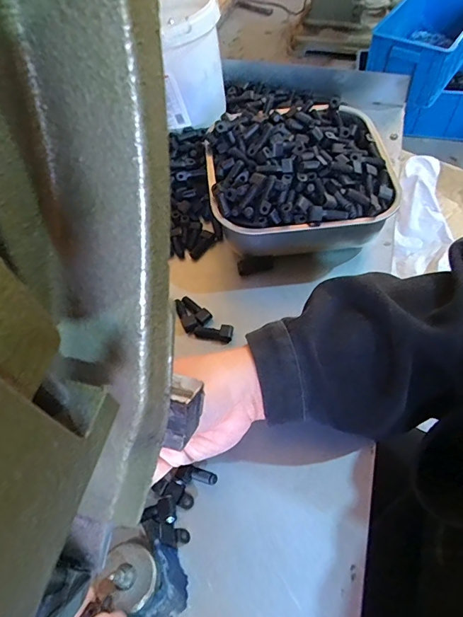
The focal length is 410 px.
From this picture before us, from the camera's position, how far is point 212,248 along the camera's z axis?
0.441m

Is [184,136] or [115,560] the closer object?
[115,560]

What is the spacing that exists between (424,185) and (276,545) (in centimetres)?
134.1

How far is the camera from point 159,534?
0.292 meters

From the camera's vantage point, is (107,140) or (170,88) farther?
(170,88)

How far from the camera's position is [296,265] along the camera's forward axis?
1.400ft

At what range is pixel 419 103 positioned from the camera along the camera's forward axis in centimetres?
163.1

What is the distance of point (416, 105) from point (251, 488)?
178.6cm

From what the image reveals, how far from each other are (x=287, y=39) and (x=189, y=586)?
8.397 ft

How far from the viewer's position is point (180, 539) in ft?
0.961

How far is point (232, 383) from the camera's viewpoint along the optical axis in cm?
27.1

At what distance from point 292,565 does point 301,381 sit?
0.131 m

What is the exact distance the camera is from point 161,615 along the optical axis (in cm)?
27.4

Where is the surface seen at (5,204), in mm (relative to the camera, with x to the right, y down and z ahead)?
(-53, -24, 96)

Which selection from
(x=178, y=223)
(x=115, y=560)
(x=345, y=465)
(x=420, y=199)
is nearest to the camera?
(x=115, y=560)

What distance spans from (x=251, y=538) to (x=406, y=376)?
159mm

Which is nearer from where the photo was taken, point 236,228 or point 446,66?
point 236,228

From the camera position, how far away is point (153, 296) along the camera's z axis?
11.8 cm

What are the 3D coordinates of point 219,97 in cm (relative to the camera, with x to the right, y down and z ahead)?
(-1.5, -26.7, 52.2)

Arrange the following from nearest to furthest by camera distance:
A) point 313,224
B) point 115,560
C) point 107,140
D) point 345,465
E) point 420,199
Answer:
point 107,140 < point 115,560 < point 345,465 < point 313,224 < point 420,199

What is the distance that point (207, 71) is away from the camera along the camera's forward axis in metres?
0.476

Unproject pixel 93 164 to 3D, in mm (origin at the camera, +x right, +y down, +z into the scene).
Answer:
(-34, -36, 103)

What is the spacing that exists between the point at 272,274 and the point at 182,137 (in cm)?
21.5
